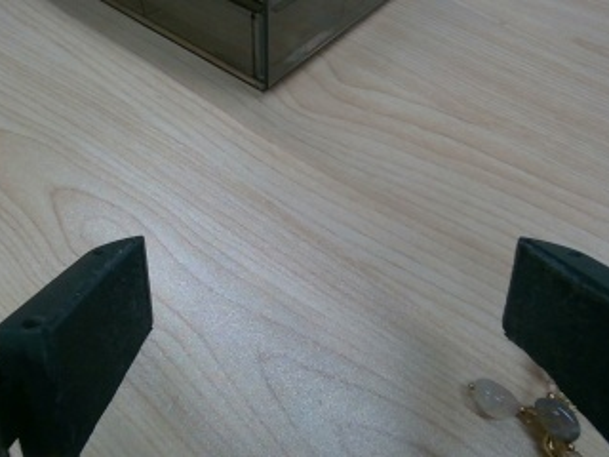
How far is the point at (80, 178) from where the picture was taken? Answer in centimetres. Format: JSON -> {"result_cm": 15.1}
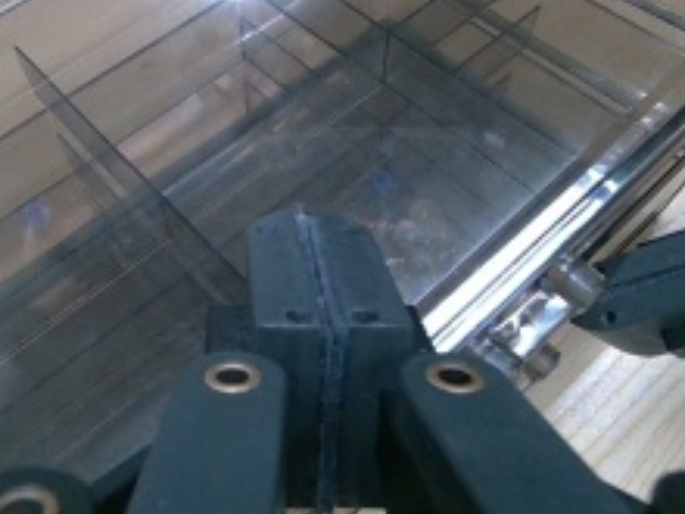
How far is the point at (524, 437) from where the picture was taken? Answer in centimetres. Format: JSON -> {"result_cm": 6.6}
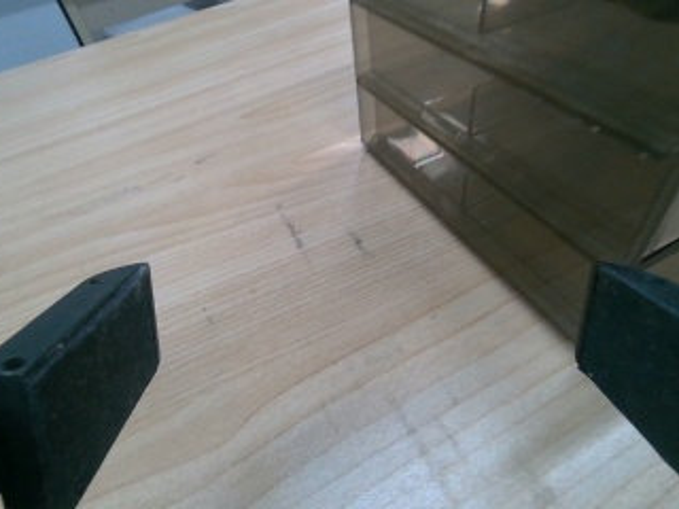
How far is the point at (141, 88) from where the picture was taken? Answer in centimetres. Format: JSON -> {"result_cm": 29.1}
